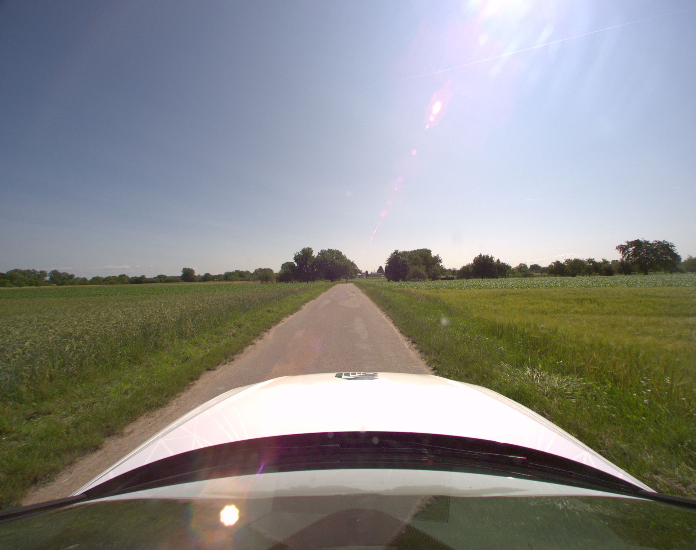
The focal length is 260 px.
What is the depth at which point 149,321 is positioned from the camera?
654 cm

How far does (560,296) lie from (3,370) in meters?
19.1

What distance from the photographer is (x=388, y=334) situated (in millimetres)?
6747

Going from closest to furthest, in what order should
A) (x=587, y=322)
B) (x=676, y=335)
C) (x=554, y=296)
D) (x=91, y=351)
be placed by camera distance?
(x=91, y=351) < (x=676, y=335) < (x=587, y=322) < (x=554, y=296)

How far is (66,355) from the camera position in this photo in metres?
4.54

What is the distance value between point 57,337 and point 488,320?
8822 millimetres

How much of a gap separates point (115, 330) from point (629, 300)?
20199 mm

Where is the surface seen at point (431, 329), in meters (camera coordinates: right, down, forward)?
(1.89, 1.32, 6.24)

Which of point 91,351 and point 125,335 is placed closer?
point 91,351

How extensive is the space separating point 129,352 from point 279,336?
312 cm

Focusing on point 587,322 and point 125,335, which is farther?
point 587,322

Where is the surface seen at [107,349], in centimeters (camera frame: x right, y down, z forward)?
(-480, 147, 509)

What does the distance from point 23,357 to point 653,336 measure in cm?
1139

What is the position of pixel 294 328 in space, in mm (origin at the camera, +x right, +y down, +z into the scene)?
(-1809, 1687, 8132)

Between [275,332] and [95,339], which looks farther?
[275,332]

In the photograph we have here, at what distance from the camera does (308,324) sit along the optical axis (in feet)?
27.9

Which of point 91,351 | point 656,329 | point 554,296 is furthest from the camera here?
point 554,296

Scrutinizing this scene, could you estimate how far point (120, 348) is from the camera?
4744 mm

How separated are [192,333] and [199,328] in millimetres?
478

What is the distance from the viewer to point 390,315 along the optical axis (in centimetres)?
942

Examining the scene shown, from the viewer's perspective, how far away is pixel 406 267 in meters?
79.0

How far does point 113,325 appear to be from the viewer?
592 cm

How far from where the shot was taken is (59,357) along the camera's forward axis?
4.32m
